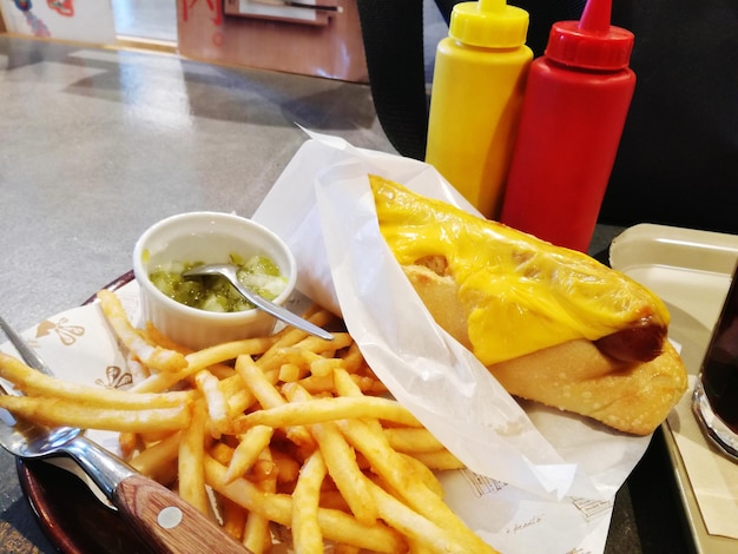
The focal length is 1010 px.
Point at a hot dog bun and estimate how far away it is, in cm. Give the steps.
Position in the image: (573, 331)
Edge pixels: (373, 190), (674, 402)
Size in pixels = √((674 − 373)² + (402 − 190)²) = 368 px
Real size ≈ 15.0 cm
Distance = focal length × real size / size in pixels = 1010 × 15.0 / 368 = 41.2 cm
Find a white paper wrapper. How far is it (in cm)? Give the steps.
Position in the image: (413, 335)
Edge pixels: (285, 169), (586, 498)
Size in pixels = √((586 − 285)² + (498 − 169)²) = 446 px
Real size ≈ 18.3 cm
Distance = focal length × real size / size in pixels = 1010 × 18.3 / 446 = 41.4 cm
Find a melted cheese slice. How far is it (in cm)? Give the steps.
Position in the image: (512, 277)
Edge pixels: (377, 216), (665, 324)
Size in pixels = √((665 − 377)² + (324 − 216)²) = 308 px
Real size ≈ 12.5 cm
Distance = focal length × real size / size in pixels = 1010 × 12.5 / 308 = 41.0 cm
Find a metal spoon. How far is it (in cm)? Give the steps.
Position in the image: (257, 298)
Edge pixels: (199, 265), (331, 340)
Size in pixels = √((331 − 199)² + (340 − 265)²) = 152 px
Real size ≈ 6.4 cm
Distance = focal length × real size / size in pixels = 1010 × 6.4 / 152 = 42.5 cm
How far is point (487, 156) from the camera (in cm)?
49.6
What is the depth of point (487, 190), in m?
0.510
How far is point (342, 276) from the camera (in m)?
0.432
